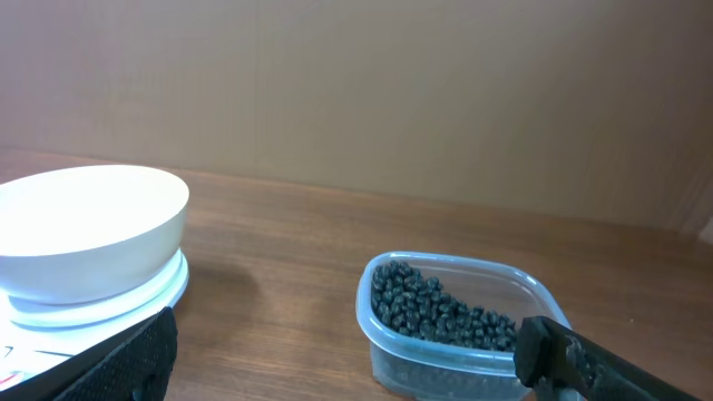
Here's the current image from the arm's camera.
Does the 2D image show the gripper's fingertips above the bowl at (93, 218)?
No

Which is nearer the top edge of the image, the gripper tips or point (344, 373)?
The gripper tips

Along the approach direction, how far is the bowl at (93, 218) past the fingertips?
Approx. 25.6 centimeters

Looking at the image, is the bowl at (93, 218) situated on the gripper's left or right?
Left

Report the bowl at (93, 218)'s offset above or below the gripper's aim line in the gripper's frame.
Down by 10.1 centimeters

